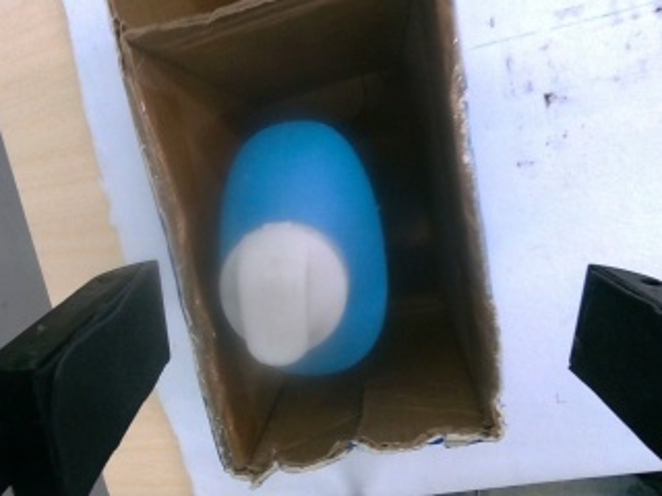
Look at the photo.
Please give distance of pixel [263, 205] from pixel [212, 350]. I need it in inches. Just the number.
2.3
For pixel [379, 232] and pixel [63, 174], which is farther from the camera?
pixel [63, 174]
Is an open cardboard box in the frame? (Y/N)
Y.
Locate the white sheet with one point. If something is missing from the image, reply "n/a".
[607, 133]
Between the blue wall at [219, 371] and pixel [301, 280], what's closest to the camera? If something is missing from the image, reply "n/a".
n/a
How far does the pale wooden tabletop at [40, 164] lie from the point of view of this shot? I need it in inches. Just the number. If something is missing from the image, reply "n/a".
13.0
